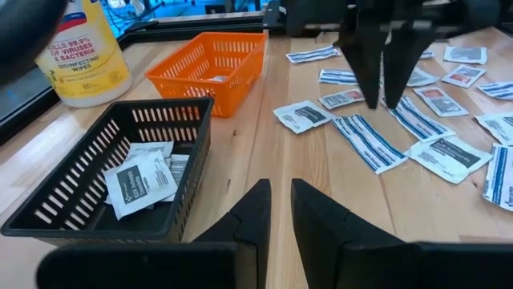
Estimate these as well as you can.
### What forward distance along the gripper's axis separates the fingertips from the white strip packet @ (462, 77)?
Approx. 0.264 m.

### Which direction, up or down in its own view, must the hand go to point right at the white strip packet @ (462, 77)?
The answer is up.

### Could you estimate how far the small white packet @ (450, 157) is from the fingertips of the gripper?
Around 0.218 m to the small white packet @ (450, 157).

### Up or down from the gripper's aim in the wrist cam: how far to the basket @ (62, 216)?
Estimate: 0.064 m down.

